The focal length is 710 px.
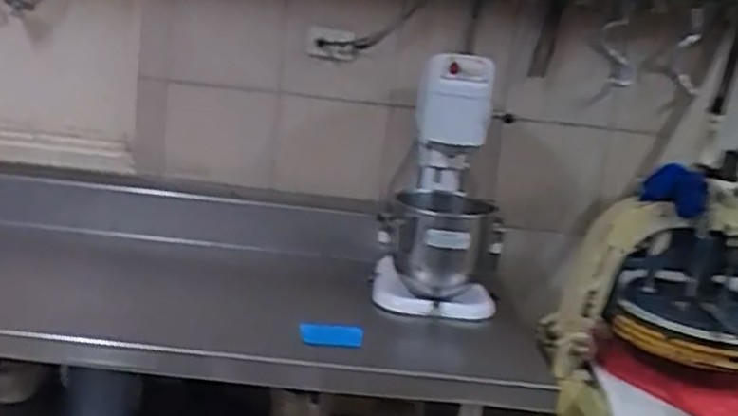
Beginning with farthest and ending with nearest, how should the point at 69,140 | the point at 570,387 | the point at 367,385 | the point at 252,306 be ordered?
the point at 69,140, the point at 252,306, the point at 570,387, the point at 367,385

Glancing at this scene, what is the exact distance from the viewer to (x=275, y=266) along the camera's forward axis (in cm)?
178.1

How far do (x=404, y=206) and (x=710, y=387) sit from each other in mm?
705

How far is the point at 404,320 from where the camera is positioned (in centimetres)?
156.1

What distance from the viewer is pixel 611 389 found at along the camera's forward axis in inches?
56.35

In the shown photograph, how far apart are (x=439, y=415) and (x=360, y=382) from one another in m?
0.372

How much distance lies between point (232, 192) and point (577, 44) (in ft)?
3.076

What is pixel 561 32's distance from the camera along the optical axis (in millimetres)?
1548

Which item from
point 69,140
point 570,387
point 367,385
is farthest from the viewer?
point 69,140

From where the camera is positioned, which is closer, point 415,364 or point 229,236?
point 415,364

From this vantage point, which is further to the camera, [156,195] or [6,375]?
[156,195]

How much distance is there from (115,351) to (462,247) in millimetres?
716

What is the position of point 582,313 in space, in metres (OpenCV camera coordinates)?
(0.453, 0.224, 1.514)

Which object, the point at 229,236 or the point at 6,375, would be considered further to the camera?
the point at 229,236

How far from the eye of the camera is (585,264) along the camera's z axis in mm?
1529

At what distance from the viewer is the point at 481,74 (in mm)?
1502

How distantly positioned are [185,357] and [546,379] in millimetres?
662

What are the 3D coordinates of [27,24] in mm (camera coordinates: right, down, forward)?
(-956, -513, 1998)

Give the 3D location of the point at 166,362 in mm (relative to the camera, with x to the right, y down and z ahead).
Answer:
(-367, 280, 1297)

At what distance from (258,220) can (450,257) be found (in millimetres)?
552

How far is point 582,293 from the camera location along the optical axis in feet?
5.017

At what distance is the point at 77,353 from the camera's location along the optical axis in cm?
129.6

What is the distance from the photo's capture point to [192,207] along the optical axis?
6.081 feet
